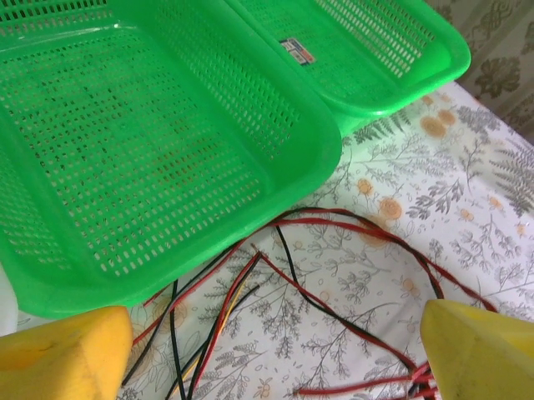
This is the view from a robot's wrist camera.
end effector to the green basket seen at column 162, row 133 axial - 27.3 centimeters
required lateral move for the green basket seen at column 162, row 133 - left
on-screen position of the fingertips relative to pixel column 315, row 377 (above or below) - above
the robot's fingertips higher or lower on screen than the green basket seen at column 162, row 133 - lower
